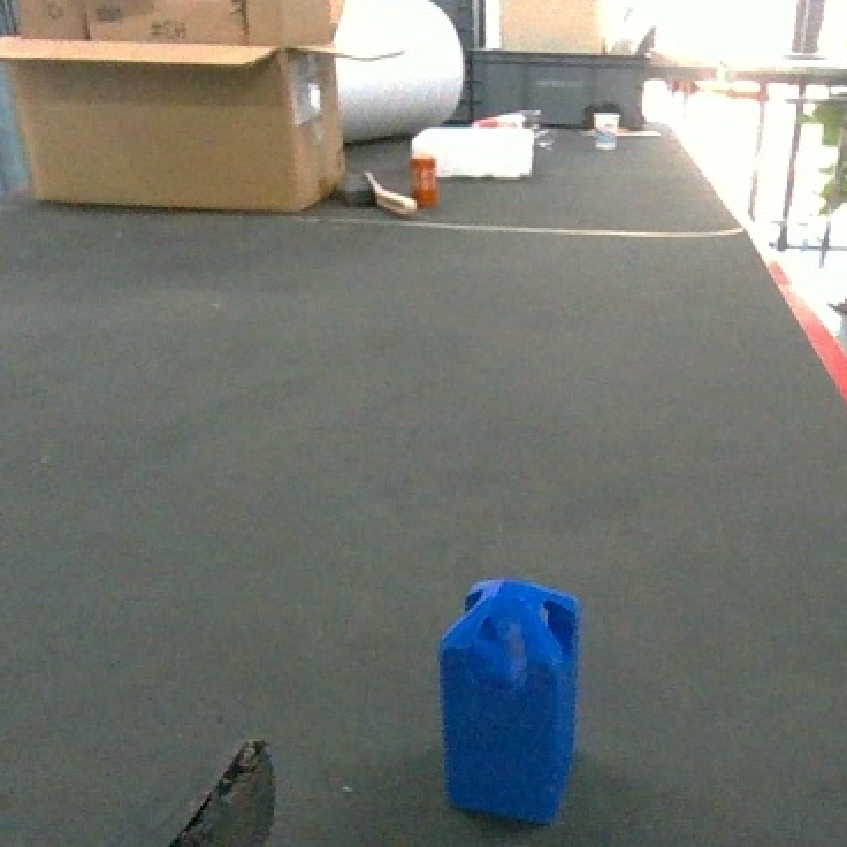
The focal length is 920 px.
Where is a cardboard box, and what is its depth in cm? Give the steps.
Position in the image: (51, 5)
Edges: (17, 4), (84, 4)
Size in the image = 84 - 17 = 67 px
Real size ≈ 9.7 cm
Distance from the camera = focal length * real size / size in the image = 920 * 9.7 / 67 = 133.2 cm
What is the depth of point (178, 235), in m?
1.309
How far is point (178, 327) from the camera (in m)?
0.933
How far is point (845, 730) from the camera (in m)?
0.415
